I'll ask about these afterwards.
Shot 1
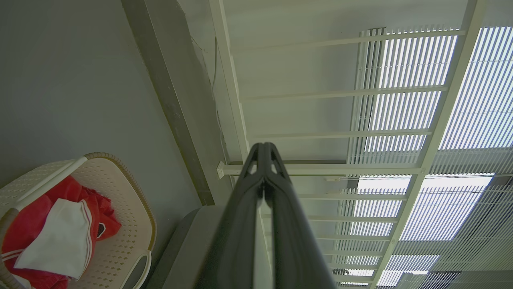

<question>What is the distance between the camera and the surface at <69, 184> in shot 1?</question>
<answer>Roughly 36.0 cm.</answer>
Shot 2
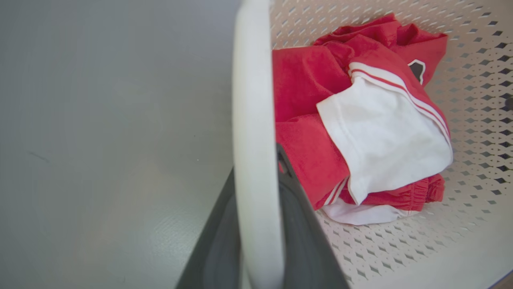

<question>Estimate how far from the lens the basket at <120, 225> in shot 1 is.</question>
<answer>Roughly 46.4 cm.</answer>
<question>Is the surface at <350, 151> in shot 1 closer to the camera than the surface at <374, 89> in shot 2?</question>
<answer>No.</answer>
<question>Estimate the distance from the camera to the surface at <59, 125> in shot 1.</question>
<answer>Roughly 38.7 cm.</answer>
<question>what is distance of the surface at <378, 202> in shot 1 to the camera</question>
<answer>Roughly 108.7 cm.</answer>
